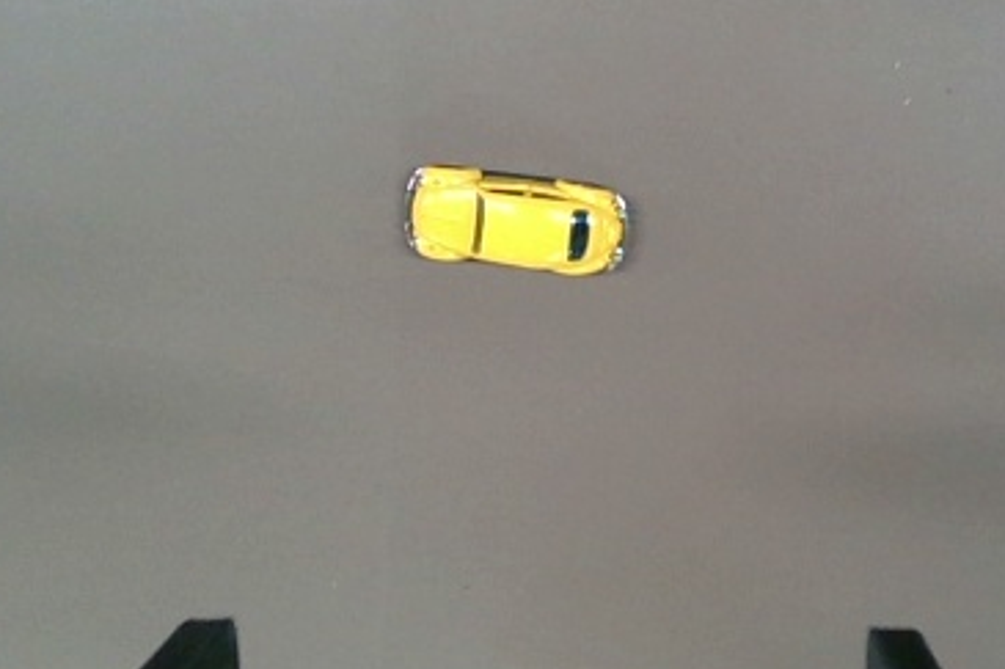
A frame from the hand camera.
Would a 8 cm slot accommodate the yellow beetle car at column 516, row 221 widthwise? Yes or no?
yes
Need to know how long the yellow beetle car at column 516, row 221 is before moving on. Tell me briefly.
Maybe 10.9 cm.
